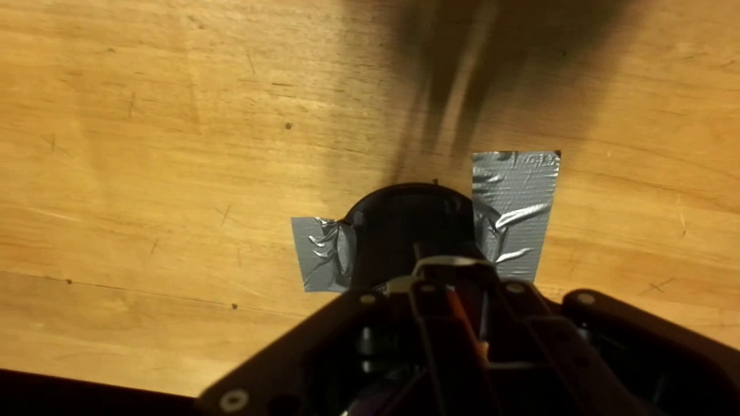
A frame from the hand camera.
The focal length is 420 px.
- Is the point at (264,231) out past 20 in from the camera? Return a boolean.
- False
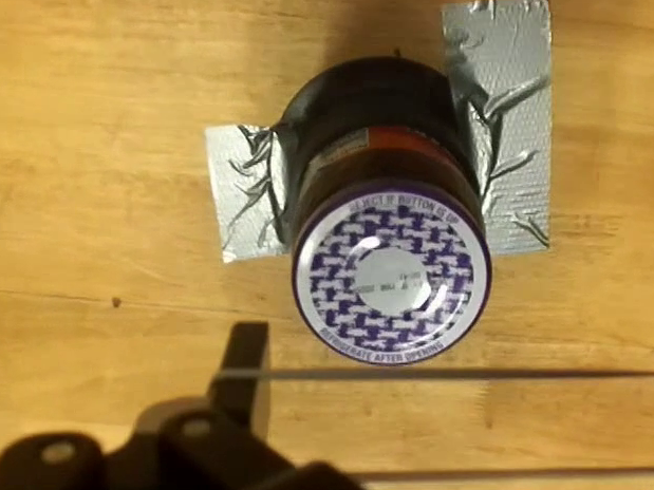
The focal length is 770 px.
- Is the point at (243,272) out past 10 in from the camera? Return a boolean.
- True
